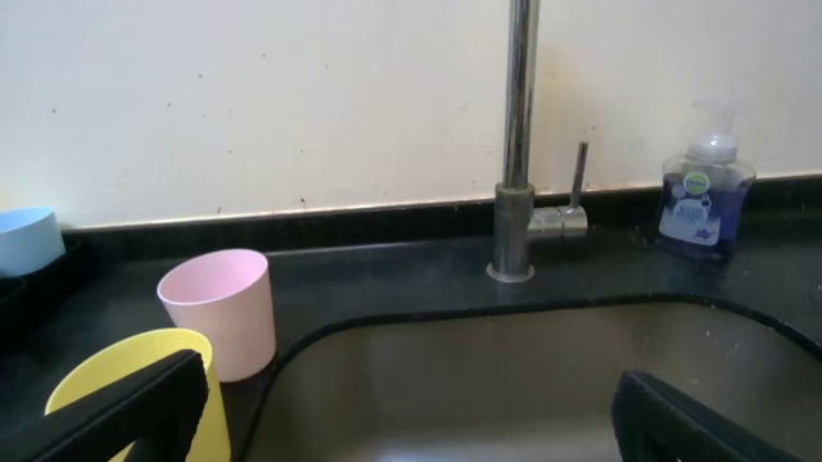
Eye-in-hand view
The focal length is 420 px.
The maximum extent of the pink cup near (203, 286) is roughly 10.0 centimetres.
